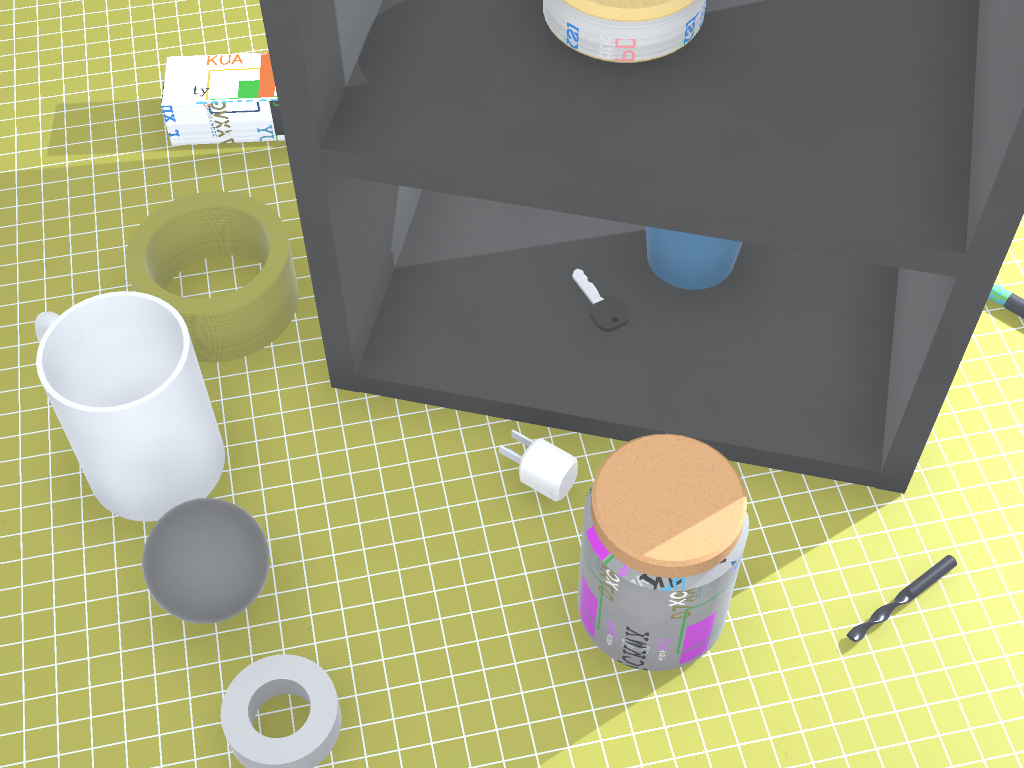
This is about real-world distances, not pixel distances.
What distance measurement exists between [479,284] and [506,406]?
9.2cm

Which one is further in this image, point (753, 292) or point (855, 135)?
point (753, 292)

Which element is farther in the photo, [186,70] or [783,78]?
[186,70]

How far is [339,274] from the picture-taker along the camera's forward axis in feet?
2.521

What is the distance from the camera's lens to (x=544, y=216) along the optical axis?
91.8cm

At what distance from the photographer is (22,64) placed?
40.55 inches

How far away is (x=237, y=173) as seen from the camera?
38.01 inches

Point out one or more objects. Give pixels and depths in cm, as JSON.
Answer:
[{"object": "ball", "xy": [206, 560], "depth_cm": 72.1}]

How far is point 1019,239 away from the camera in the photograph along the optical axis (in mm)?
927

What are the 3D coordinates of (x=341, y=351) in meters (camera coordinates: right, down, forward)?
(-0.100, -0.019, 0.827)

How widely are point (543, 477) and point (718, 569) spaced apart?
148mm

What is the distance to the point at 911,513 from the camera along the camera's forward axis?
2.648ft

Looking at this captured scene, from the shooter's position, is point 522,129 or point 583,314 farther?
point 583,314

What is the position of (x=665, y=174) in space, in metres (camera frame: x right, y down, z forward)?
(0.074, -0.101, 0.680)

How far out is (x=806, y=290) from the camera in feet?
2.891

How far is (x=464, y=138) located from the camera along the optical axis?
0.695 m

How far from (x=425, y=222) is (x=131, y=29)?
30.9cm

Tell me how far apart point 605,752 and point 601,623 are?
6.6 centimetres
